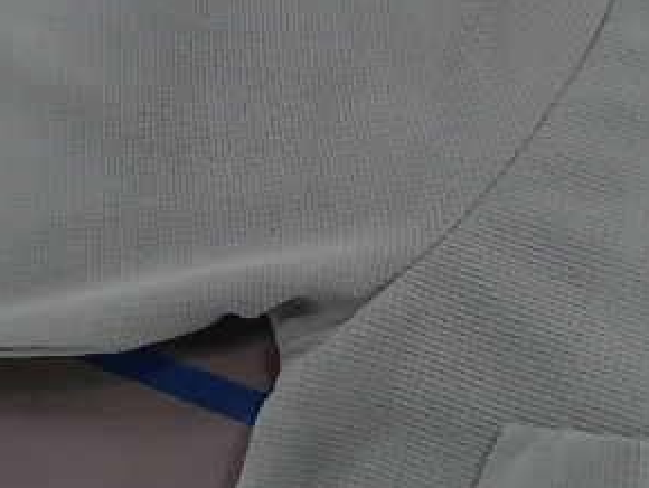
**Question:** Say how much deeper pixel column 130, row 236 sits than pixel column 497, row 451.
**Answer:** 0.041 m

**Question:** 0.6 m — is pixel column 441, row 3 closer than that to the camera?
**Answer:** Yes

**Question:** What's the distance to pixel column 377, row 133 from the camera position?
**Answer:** 0.311 m

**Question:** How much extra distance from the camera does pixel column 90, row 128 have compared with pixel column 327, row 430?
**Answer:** 0.055 m

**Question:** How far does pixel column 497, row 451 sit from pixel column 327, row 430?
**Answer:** 0.044 m

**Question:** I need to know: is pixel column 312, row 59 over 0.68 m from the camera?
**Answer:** No

